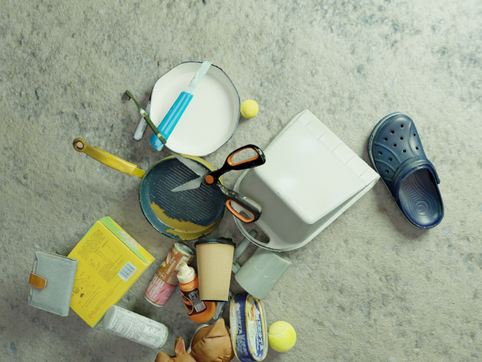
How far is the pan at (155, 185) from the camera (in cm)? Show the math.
Endpoints: (77, 138), (201, 237)
Real size ≈ 34.8 cm
Size in pixels = √((201 − 77)² + (237 − 138)²) = 159 px
Focal length ≈ 460 px
Distance from the camera = focal length × real size ÷ size in pixels = 460 × 34.8 ÷ 159 = 100.7 cm
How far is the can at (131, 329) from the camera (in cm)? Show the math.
Endpoints: (104, 315), (166, 340)
Real size ≈ 15.3 cm
Size in pixels = √((166 − 104)² + (340 − 315)²) = 67 px
Distance from the camera = focal length × real size ÷ size in pixels = 460 × 15.3 ÷ 67 = 105.0 cm
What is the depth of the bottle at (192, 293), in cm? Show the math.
Endpoints: (179, 265), (211, 318)
Real size ≈ 13.9 cm
Size in pixels = √((211 − 179)² + (318 − 265)²) = 62 px
Distance from the camera = focal length × real size ÷ size in pixels = 460 × 13.9 ÷ 62 = 103.1 cm
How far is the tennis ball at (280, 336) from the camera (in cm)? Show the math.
Endpoints: (281, 320), (281, 352)
Real size ≈ 7.0 cm
Size in pixels = 352 − 320 = 32 px
Distance from the camera = focal length × real size ÷ size in pixels = 460 × 7.0 ÷ 32 = 100.6 cm
